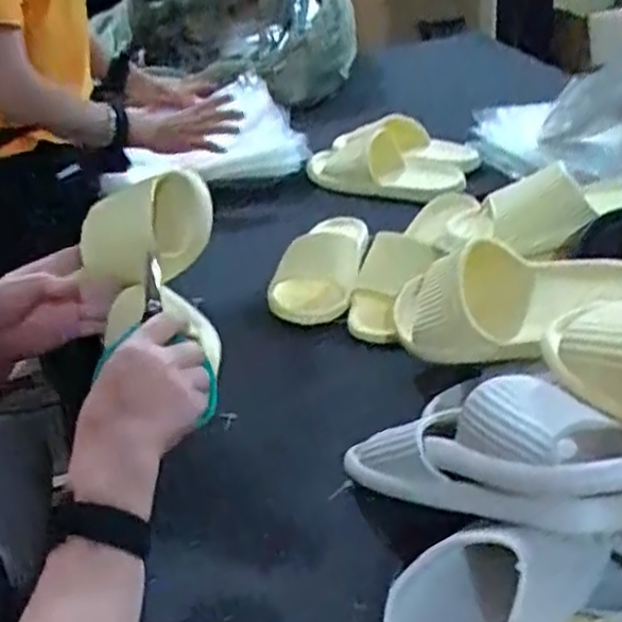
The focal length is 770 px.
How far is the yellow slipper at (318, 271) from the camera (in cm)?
99.6
